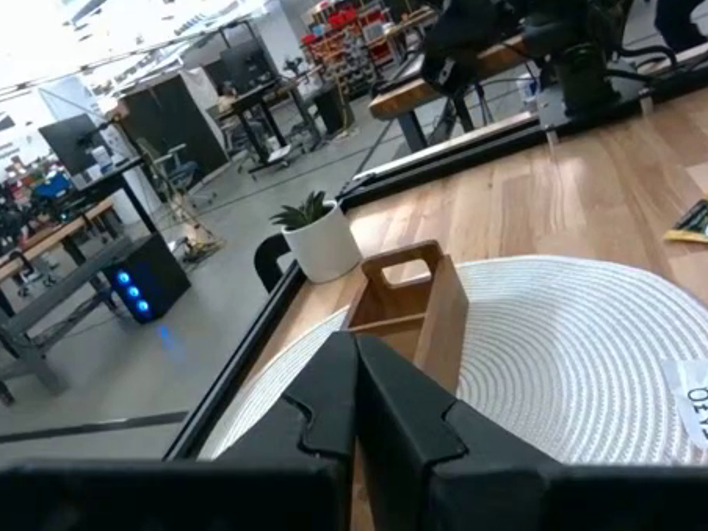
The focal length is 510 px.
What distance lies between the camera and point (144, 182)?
4487mm

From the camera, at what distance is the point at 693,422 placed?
10.39 inches

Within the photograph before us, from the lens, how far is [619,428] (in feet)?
0.911

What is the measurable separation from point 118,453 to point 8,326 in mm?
1534

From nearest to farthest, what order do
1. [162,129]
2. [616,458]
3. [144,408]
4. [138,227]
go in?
[616,458] → [144,408] → [138,227] → [162,129]

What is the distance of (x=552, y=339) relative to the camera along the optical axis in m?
0.362

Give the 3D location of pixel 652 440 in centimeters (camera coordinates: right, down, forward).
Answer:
(15.0, 8.8, 26.4)

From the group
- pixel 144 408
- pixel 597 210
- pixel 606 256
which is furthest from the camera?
pixel 144 408

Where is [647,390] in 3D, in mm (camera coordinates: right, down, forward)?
(163, 70, 292)

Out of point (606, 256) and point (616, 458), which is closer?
point (616, 458)

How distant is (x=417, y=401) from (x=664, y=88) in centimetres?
71.8

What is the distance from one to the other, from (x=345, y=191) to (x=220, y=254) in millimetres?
3179

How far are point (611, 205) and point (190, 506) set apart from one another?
52.1 cm

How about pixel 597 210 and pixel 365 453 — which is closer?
pixel 365 453

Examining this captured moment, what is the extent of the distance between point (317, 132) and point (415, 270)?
4.678 meters

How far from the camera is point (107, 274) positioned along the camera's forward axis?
3.239 meters

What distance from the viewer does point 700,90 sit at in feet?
2.077

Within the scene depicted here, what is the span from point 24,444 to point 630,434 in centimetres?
288.9

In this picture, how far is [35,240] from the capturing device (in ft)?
8.554

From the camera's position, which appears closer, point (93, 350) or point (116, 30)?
point (93, 350)

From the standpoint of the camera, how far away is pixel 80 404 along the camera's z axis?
2.530 metres

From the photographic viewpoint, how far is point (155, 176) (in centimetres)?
434.1

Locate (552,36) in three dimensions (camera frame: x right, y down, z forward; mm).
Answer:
(235, -274, 626)
